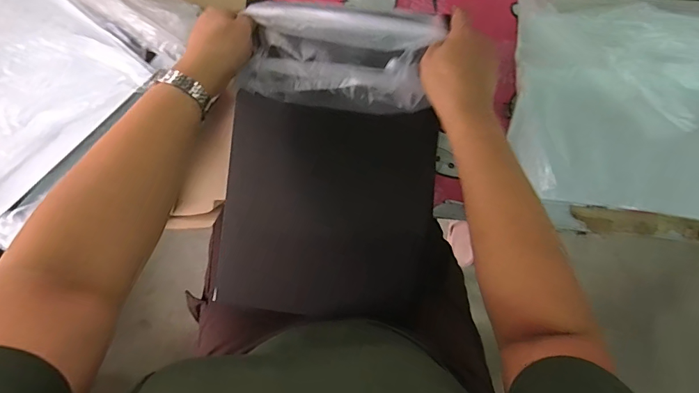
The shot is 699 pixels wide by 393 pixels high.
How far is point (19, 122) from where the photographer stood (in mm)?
504

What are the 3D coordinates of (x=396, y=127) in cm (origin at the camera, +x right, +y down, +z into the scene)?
(7.2, -10.3, 58.6)

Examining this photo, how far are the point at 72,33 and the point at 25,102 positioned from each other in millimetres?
104

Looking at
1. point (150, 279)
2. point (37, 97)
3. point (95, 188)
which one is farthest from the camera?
point (150, 279)

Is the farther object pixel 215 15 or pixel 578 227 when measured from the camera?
pixel 578 227

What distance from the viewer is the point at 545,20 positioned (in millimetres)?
557

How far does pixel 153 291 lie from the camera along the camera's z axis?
4.183 feet

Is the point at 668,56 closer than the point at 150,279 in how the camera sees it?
Yes

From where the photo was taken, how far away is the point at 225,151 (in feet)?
1.678

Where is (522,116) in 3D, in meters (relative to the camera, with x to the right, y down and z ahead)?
(0.242, -0.112, 0.534)

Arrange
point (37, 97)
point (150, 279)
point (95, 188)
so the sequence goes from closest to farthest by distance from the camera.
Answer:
point (95, 188)
point (37, 97)
point (150, 279)

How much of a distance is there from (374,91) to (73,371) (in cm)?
34.4

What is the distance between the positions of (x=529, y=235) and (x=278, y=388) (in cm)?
22.7

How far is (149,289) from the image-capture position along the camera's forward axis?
1277 millimetres

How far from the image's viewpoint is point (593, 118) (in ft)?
1.744

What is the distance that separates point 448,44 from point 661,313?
46.66 inches

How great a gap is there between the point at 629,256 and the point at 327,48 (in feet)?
4.447

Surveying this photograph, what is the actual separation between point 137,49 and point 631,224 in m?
0.692

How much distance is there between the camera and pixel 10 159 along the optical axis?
1.609ft

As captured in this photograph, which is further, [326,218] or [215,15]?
[326,218]

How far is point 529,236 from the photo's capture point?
0.323 meters

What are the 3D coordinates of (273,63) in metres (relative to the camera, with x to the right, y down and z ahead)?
(-0.084, -0.149, 0.450)

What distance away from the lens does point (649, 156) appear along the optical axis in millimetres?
519
